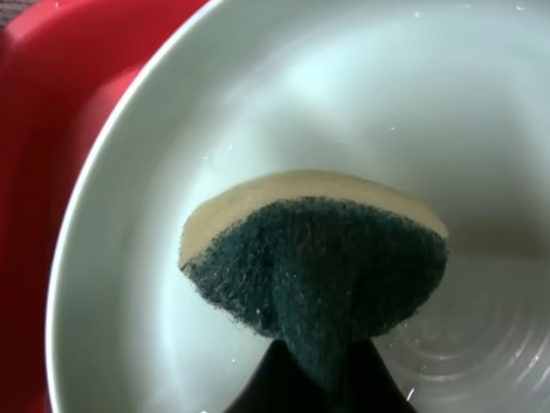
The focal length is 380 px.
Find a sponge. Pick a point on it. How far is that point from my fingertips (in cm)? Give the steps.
Where the fingertips would meet: at (320, 337), depth ≈ 9.5 cm
Sponge: at (313, 254), depth ≈ 7.8 cm
Forward = object depth - fingertip depth = 7.8 - 9.5 = -1.7 cm
Right of the fingertips ≈ -0.1 cm
Down from the fingertips ≈ -2.3 cm
Straight-line distance = sqrt(forward^2 + right^2 + down^2) = sqrt((-1.7)^2 + (-0.1)^2 + (-2.3)^2) = 2.9 cm
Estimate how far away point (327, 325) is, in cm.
7.9
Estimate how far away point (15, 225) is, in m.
0.085
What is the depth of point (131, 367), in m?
0.092
